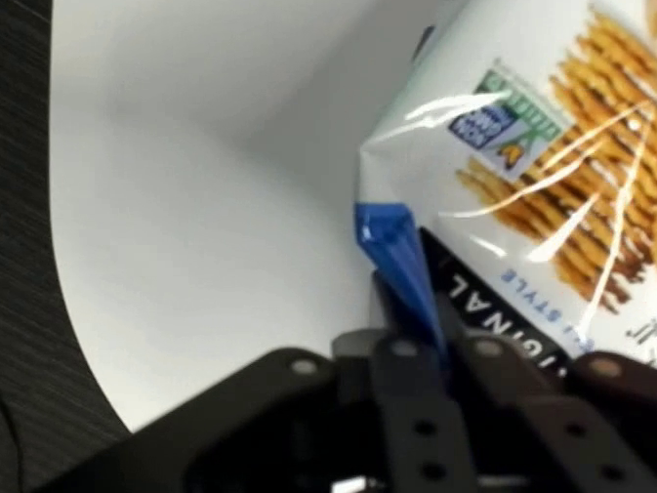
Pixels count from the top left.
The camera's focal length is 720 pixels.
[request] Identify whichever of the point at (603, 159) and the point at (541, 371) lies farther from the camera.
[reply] The point at (603, 159).
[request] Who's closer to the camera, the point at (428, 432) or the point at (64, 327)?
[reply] The point at (428, 432).
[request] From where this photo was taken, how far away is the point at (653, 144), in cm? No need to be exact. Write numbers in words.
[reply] Seventeen centimetres.
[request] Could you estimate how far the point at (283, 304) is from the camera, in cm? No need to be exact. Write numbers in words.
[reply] Twenty-five centimetres.
